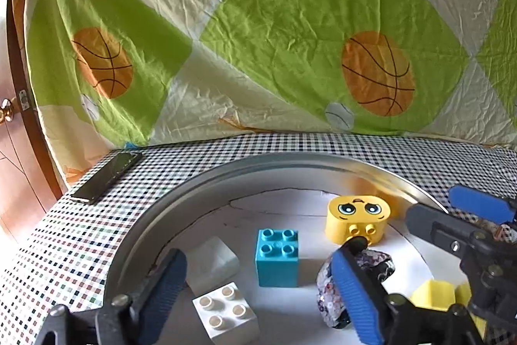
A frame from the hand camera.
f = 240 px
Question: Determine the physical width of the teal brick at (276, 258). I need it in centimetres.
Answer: 3.2 cm.

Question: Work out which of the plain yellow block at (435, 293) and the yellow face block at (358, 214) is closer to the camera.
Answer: The plain yellow block.

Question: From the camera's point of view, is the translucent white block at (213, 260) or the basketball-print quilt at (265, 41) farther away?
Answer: The basketball-print quilt.

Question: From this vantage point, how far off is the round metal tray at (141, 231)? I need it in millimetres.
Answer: 181 mm.

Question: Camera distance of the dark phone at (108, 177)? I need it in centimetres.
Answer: 36.3 cm.

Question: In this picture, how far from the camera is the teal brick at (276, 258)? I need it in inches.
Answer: 6.5 in.

